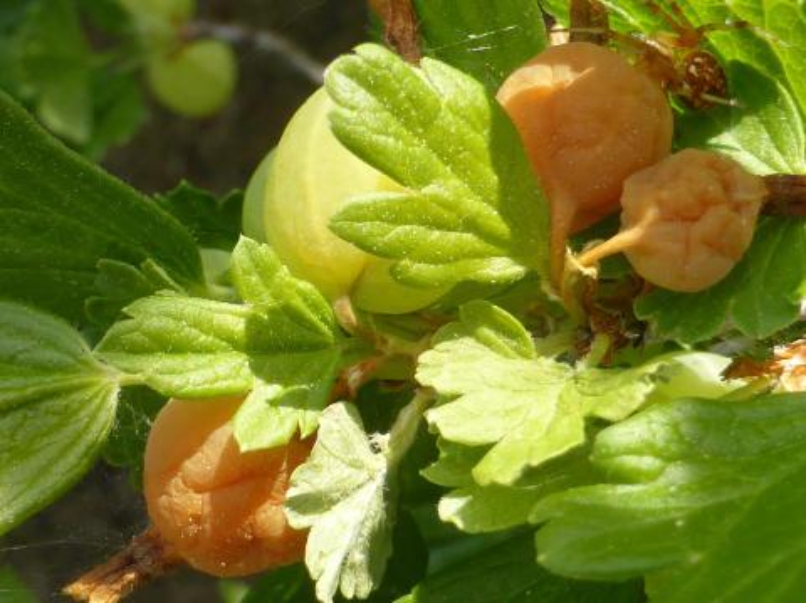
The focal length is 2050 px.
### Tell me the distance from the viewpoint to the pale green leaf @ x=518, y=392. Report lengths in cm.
12.6 cm

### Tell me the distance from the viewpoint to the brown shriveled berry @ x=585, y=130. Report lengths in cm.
13.2 cm

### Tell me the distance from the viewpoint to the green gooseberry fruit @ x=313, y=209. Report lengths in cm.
13.4 cm

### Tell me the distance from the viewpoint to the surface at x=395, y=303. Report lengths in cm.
13.7 cm

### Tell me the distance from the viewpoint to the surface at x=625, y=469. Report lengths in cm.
12.2 cm

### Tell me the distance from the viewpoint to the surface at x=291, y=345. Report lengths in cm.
13.5 cm

